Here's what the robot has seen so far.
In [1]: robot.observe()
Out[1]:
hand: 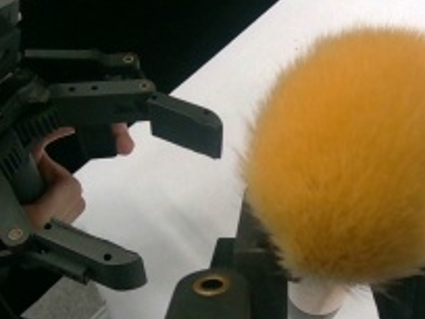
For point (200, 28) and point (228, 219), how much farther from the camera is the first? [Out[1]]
72.8 cm
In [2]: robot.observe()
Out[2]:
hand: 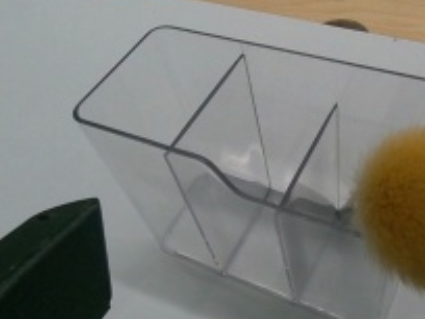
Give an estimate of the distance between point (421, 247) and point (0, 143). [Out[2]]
32.9 cm
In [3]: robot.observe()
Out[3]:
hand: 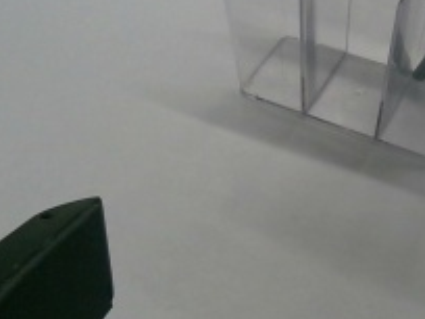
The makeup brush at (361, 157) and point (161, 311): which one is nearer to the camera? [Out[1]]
the makeup brush at (361, 157)
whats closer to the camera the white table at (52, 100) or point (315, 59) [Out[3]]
point (315, 59)
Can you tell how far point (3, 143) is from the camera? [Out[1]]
22.4 cm
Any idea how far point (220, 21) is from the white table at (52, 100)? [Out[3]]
11.6 cm
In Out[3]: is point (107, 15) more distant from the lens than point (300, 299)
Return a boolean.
true
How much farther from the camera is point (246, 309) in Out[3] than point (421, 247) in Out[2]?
12.1 cm
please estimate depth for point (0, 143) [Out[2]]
34.2 cm
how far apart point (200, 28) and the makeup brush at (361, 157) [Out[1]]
105.5 cm
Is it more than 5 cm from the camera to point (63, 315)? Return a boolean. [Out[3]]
true
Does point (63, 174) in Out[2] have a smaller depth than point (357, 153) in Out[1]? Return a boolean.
false
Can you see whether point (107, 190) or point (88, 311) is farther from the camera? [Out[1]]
point (88, 311)
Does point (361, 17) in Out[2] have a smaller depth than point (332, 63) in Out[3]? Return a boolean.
false
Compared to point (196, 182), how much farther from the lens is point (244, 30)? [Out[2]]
20.5 cm
